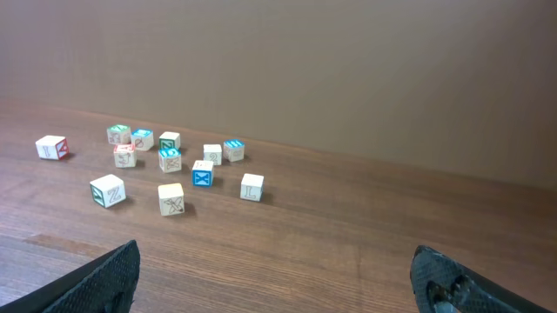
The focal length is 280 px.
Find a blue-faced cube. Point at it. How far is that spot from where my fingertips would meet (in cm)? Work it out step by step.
Where the fingertips would meet: pixel (275, 259), depth ≈ 9.5 cm
Blue-faced cube: pixel (202, 169), depth ≈ 44.1 cm
Forward = object depth - fingertip depth = 44.1 - 9.5 = 34.6 cm
Right of the fingertips ≈ -11.5 cm
Down from the fingertips ≈ -1.2 cm
Total distance = sqrt(forward^2 + right^2 + down^2) = sqrt(34.6^2 + (-11.5)^2 + (-1.2)^2) = 36.5 cm
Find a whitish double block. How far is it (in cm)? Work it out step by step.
Pixel: (107, 186)
Edges: (92, 197), (124, 184)
Apparent span = sqrt((124 - 92)^2 + (197 - 184)^2) = 35 px
True span ≈ 4.3 cm
Distance = focal length * true span / apparent span = 280 * 4.3 / 35 = 34.4 cm
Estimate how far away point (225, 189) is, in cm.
44.7
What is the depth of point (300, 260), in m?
0.335
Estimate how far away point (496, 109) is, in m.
0.543
